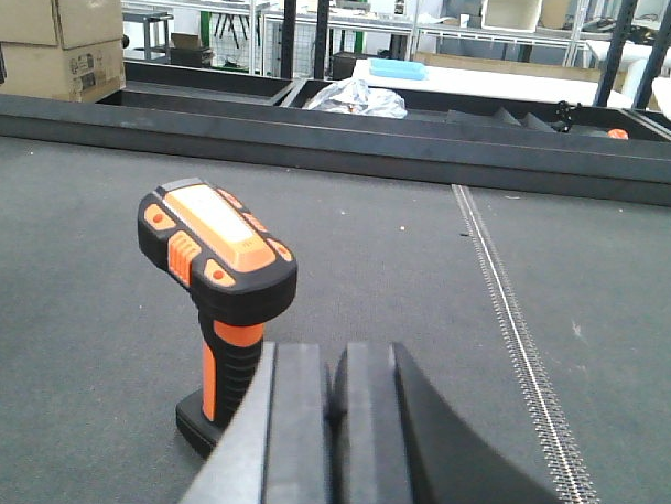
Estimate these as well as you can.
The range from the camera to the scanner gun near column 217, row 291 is 12.0in.
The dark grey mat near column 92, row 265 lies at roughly 24.4in from the camera.
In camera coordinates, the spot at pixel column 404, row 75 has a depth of 82.9in.
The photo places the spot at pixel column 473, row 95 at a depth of 72.8in.
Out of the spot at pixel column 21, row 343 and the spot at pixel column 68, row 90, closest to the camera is the spot at pixel column 21, row 343.
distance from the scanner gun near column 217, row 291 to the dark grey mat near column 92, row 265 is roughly 14.9in
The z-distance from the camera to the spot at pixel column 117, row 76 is 45.5in.
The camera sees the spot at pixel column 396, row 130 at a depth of 45.9in.
